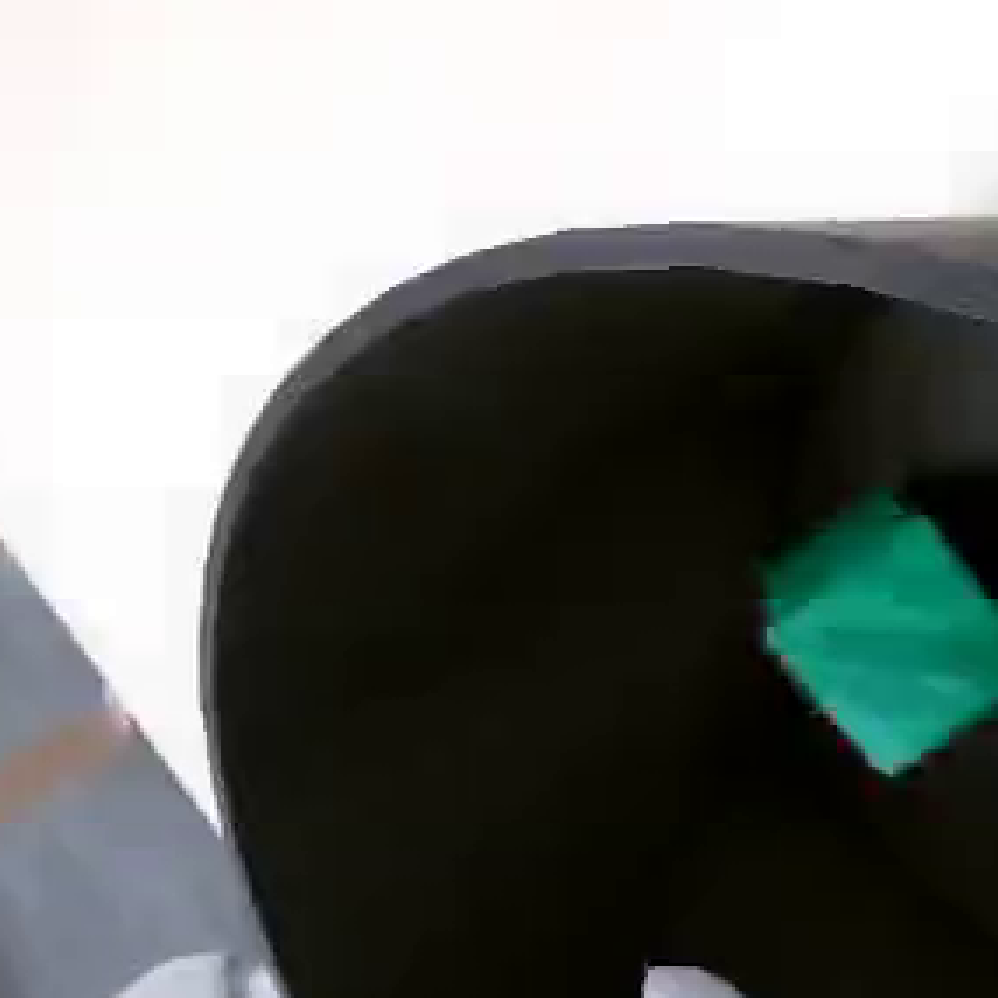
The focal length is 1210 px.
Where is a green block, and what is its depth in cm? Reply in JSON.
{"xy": [884, 625], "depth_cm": 16.6}
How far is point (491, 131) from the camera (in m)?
0.20
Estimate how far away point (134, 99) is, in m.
0.26
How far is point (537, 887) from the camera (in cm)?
18.0
